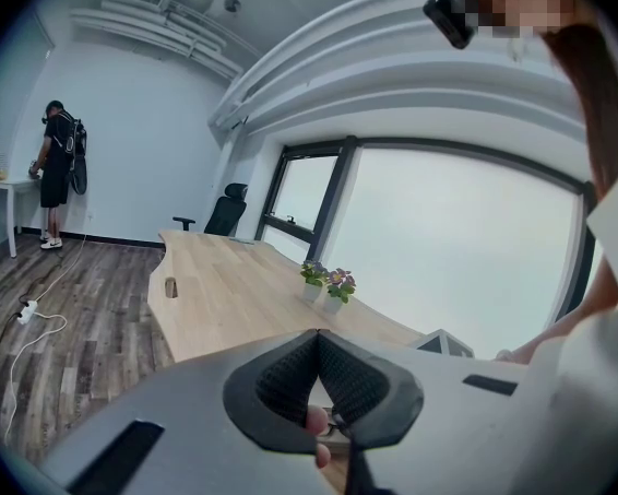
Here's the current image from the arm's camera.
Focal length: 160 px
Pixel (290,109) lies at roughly 1.32 meters from the camera.
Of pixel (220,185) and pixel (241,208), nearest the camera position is pixel (241,208).
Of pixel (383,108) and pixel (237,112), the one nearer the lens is pixel (383,108).
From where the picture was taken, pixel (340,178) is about 1.19 meters away.
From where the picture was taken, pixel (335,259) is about 1.28 meters away.
